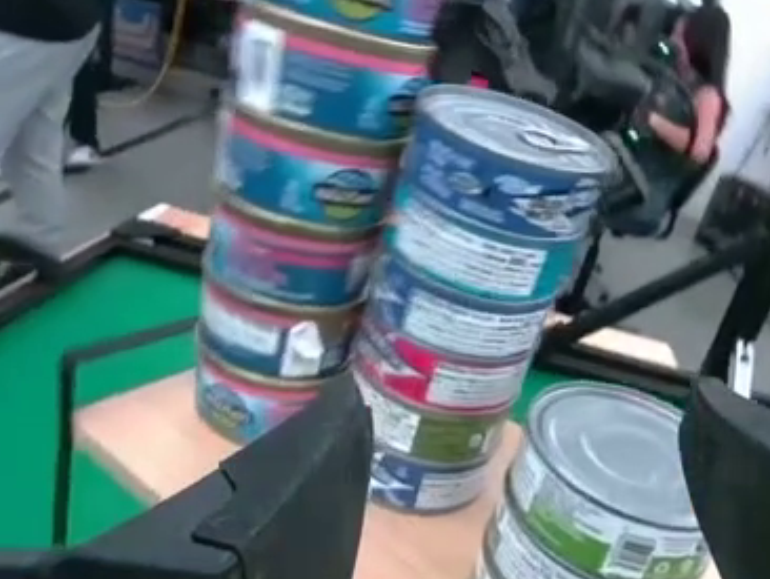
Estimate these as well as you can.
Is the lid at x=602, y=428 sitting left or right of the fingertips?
right
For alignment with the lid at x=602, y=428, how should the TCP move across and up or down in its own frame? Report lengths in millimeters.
45 mm to the right and 84 mm down
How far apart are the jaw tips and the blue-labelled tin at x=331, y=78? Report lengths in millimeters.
about 203 mm
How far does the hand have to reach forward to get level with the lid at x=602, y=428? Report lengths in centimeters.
about 13.6 cm
